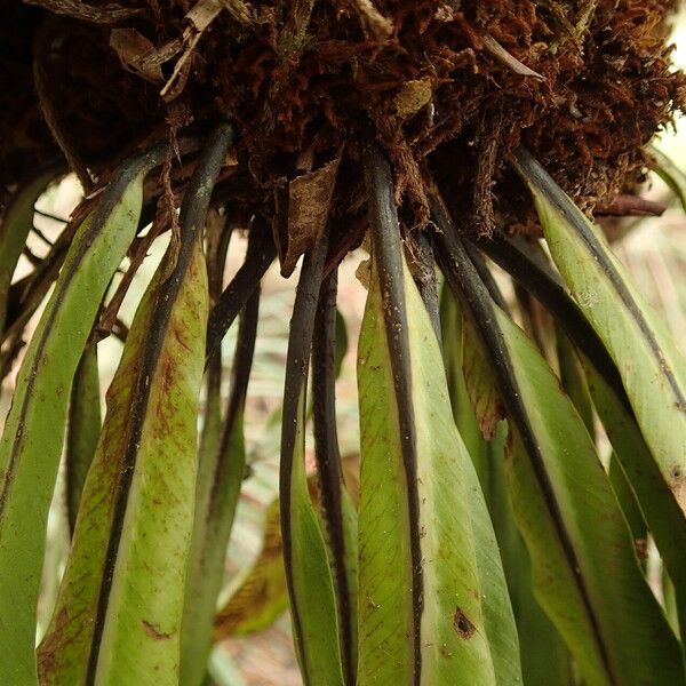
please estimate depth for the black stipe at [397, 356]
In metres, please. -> 0.419
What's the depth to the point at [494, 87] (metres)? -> 0.451
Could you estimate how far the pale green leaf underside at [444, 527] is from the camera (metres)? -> 0.409
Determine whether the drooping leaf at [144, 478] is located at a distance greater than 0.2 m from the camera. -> Yes
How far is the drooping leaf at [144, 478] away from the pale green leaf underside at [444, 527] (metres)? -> 0.094
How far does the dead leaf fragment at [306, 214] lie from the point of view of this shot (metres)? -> 0.458
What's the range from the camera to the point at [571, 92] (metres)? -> 0.475
